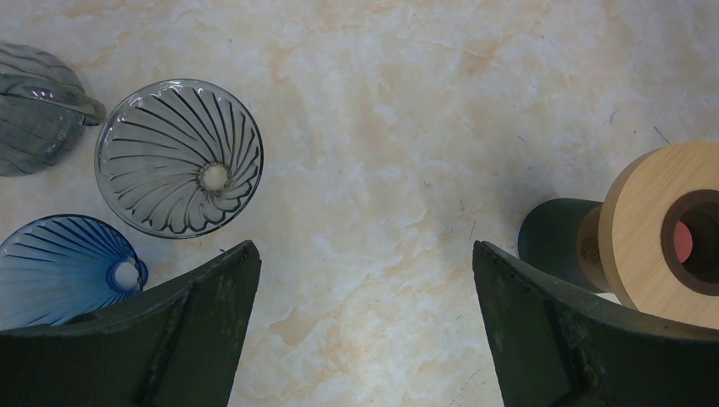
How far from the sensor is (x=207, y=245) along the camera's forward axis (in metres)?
0.321

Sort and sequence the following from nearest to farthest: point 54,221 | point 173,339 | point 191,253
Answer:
point 173,339 < point 54,221 < point 191,253

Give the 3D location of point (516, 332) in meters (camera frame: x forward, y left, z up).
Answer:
(0.106, -0.044, -0.037)

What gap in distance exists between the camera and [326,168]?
1.108ft

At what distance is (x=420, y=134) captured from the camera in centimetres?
34.9

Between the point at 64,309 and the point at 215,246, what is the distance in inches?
4.61

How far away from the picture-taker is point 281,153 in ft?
1.100

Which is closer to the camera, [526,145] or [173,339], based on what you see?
[173,339]

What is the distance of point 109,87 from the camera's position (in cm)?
32.6

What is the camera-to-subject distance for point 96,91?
325 millimetres

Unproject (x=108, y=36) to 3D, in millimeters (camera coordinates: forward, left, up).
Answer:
(331, 236, 153)

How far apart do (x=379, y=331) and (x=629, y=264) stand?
20.1 cm

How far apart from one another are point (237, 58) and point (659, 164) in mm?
337

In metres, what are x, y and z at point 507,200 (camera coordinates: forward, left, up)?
(0.351, -0.136, 0.003)

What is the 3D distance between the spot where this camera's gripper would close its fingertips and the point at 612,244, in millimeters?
150

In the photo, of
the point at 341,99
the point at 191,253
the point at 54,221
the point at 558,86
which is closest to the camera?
the point at 54,221

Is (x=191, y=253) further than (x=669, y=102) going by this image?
No

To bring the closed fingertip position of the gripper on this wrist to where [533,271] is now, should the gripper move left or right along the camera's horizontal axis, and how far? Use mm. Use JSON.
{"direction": "right", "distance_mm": 51}

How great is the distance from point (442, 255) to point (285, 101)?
0.204m

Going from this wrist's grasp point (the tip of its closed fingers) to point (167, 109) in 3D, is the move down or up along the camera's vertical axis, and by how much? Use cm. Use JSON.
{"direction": "up", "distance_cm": 8.7}

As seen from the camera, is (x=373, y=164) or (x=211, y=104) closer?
(x=211, y=104)

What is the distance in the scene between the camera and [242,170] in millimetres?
277

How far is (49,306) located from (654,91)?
22.88 inches

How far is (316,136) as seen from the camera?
0.340 m

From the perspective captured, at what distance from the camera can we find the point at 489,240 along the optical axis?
34.6 centimetres

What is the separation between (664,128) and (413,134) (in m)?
0.265

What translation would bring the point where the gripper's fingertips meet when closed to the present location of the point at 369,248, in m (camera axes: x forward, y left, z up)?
(0.185, -0.003, -0.021)
